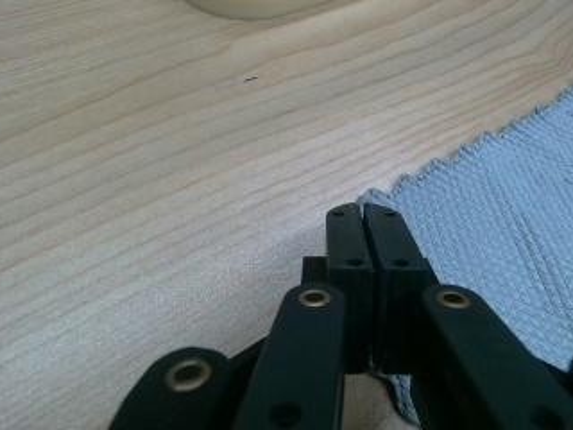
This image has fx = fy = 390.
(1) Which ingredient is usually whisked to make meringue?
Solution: Egg whites
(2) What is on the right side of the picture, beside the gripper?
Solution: It is a blue cloth with a wavy edge.
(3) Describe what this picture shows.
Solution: A black gripper with its jaws closed is over a light wooden surface, next to a textured blue cloth.
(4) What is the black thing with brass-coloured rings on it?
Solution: A robot gripper
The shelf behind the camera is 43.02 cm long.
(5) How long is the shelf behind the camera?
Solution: The shelf is 43.02 cm long.
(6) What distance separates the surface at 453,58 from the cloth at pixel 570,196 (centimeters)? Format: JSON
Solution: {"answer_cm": 7.8}
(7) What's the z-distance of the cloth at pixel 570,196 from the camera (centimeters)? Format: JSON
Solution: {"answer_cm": 13.0}
